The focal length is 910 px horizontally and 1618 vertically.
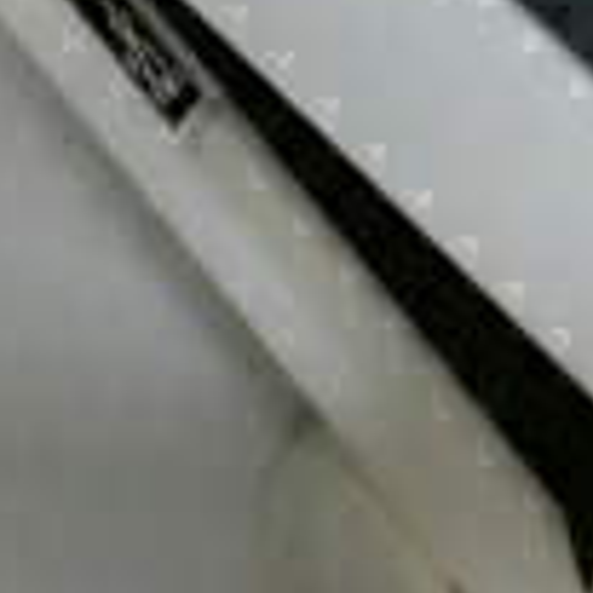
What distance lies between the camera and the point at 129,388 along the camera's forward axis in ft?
0.51

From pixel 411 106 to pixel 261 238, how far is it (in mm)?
23

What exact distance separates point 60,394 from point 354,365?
0.194 ft

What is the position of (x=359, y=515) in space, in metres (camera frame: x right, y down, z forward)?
(0.008, 0.016, 0.124)

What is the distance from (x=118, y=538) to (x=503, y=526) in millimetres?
68

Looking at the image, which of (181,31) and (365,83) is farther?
(181,31)

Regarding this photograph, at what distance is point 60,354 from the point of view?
15.6 centimetres

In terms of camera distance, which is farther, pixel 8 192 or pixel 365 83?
pixel 8 192

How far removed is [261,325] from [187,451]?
38 mm

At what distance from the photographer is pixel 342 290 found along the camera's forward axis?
13.5 centimetres

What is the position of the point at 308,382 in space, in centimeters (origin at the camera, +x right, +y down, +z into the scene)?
(0.2, 0.7, 12.4)

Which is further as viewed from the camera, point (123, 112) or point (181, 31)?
point (181, 31)

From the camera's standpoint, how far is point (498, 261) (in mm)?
120

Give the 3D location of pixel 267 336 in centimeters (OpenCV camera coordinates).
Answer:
(-0.4, 0.3, 12.4)

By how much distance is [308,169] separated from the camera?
14.5 cm

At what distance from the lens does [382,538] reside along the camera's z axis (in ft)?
0.41

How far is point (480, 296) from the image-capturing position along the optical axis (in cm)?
14.7

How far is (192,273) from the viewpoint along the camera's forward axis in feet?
0.50

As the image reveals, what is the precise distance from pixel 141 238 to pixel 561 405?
70 mm

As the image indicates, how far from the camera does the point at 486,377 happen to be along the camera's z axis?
14.9cm
